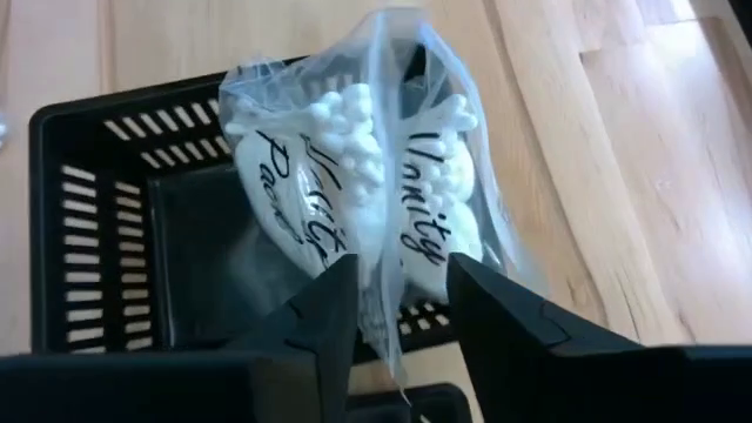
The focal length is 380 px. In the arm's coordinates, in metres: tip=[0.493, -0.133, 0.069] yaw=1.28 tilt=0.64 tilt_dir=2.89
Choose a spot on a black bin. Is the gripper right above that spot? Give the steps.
Black bin: pixel (142, 216)
Spot straight below the gripper: (408, 279)
Offset right in the picture ≈ -0.121 m
Offset up in the picture ≈ 0.034 m
Picture right, in the arm's axes = (cos(yaw), sin(yaw)) = (cos(1.28), sin(1.28)) = (0.287, 0.958)
Picture up, in the arm's axes = (-sin(yaw), cos(yaw)) = (-0.958, 0.287)
Move = offset right * picture right + offset up * picture up = -0.121 * (0.287, 0.958) + 0.034 * (-0.958, 0.287) = (-0.067, -0.106) m
Target = tip + move = (0.493, -0.133) + (-0.067, -0.106) = (0.426, -0.239) m
Length of the move = sqrt((-0.067)^2 + (-0.106)^2) = 0.125 m
Lined up (within 0.02 m)? 0.125 >= 0.02, so no
